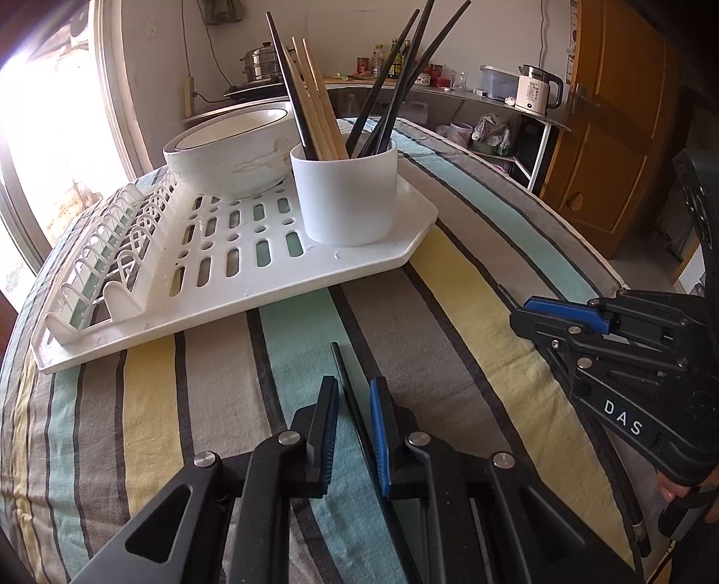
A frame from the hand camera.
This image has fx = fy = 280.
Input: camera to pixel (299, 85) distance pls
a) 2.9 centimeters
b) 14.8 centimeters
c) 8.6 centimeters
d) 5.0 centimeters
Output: b
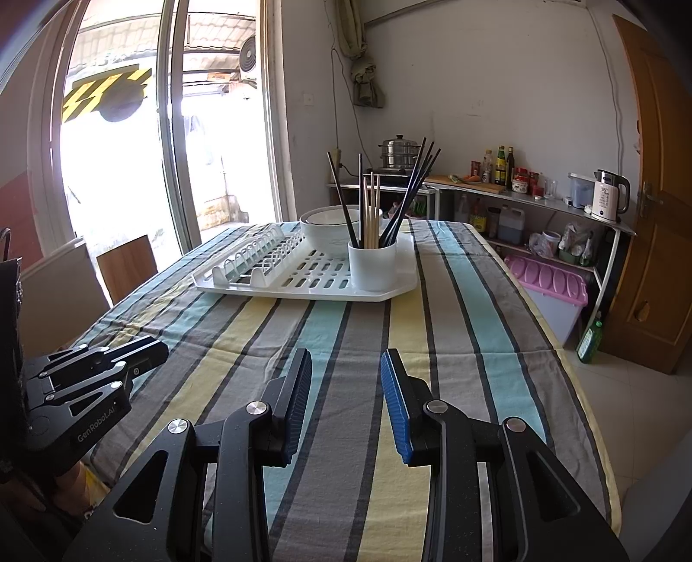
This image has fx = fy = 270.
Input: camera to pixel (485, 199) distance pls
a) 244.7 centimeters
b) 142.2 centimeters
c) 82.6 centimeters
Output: b
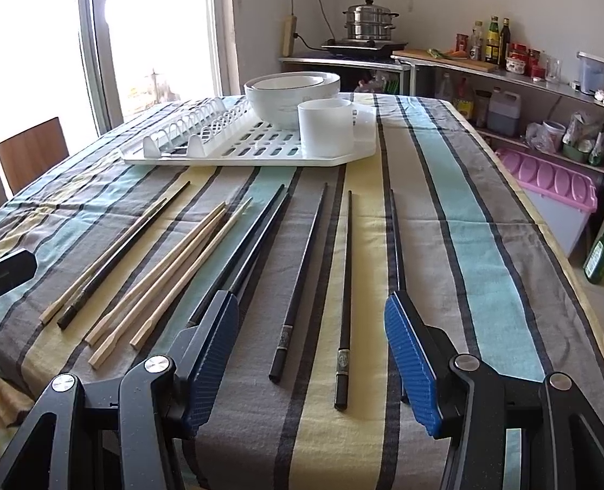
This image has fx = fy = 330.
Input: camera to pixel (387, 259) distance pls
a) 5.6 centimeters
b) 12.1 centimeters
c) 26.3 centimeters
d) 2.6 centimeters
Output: c
